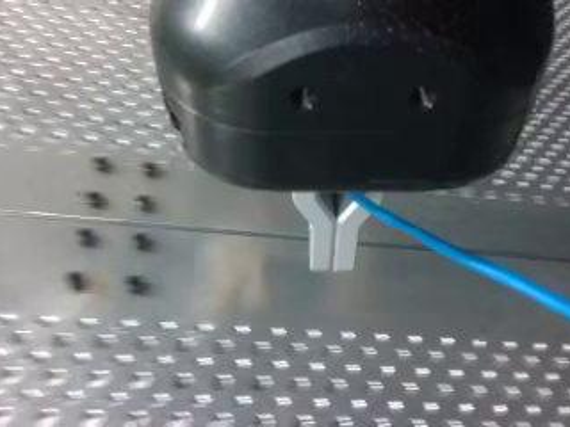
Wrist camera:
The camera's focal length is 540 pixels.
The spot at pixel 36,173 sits 34 cm from the camera.
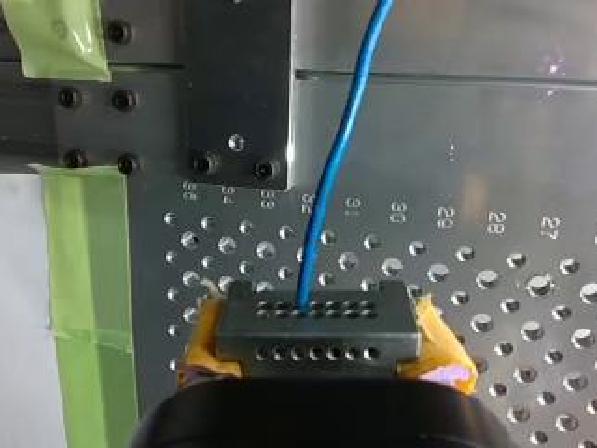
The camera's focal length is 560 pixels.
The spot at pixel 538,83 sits 21 cm from the camera.
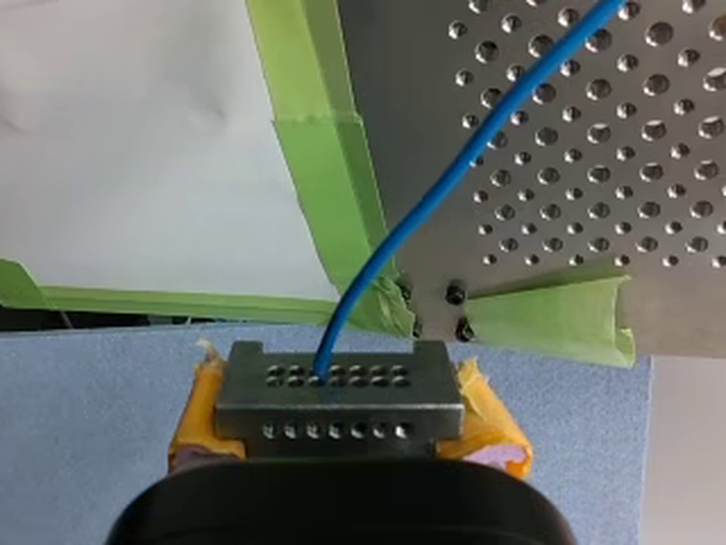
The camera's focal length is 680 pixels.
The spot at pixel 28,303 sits 51 cm from the camera.
